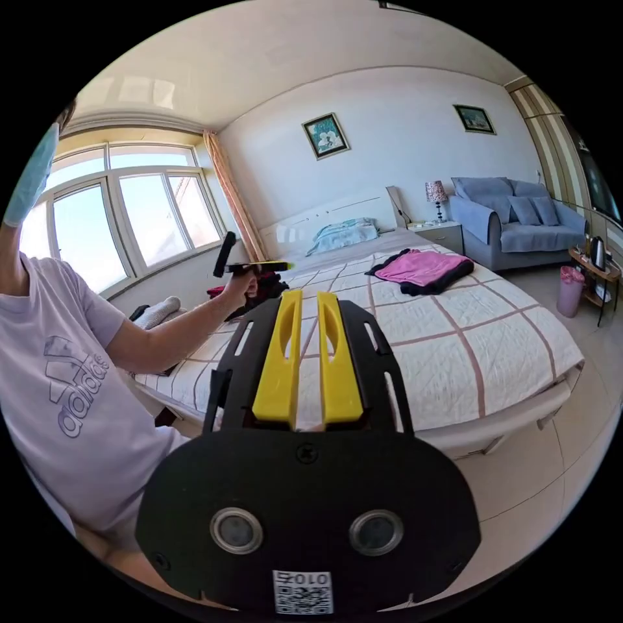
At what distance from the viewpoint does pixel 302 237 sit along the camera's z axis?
2.449 meters

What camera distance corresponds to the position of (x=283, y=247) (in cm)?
259.1

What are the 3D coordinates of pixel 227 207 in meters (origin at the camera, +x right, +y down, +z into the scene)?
(-1.232, -1.586, 2.186)

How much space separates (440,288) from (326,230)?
1.917 metres

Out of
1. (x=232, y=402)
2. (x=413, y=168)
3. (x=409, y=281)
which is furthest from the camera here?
(x=413, y=168)

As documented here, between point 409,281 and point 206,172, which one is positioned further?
point 206,172

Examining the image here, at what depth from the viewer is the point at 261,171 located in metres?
2.083

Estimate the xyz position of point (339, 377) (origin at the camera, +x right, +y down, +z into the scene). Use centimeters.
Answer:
(1.1, 2.5, 7.1)

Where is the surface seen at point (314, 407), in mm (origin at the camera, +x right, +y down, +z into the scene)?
(4, 184, 341)

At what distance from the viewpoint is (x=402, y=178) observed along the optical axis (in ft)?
5.653

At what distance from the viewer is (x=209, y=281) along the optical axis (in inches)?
71.13

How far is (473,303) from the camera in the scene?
36.6 centimetres

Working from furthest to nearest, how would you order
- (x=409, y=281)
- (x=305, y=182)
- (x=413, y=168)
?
1. (x=305, y=182)
2. (x=413, y=168)
3. (x=409, y=281)

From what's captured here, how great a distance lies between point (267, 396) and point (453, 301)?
54.3 centimetres

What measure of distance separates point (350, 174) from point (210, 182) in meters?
2.028

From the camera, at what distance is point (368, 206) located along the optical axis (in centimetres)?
201.0

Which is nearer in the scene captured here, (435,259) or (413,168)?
(435,259)

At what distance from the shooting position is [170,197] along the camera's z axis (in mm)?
1507

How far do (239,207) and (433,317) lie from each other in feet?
8.671

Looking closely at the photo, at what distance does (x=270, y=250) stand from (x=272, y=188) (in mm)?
948

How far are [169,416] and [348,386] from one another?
1914 mm

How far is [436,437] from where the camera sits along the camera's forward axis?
0.815 ft

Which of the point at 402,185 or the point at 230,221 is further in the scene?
the point at 230,221
